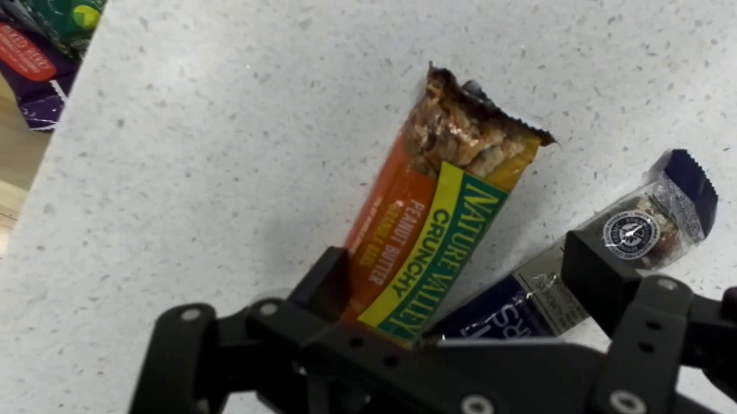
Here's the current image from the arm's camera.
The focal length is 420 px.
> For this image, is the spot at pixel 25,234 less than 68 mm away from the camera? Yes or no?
No
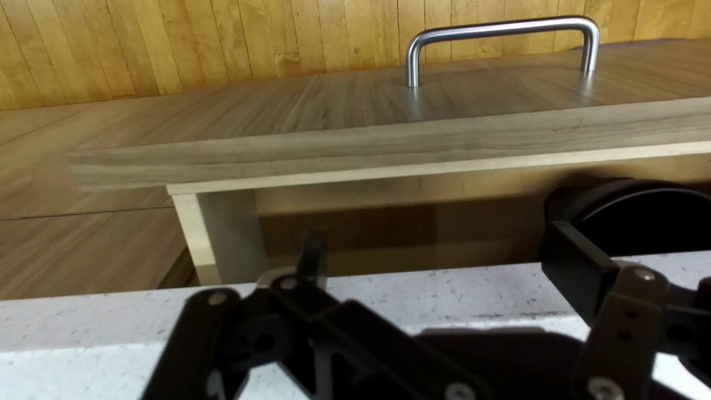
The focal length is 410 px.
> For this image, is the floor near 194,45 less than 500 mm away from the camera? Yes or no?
No
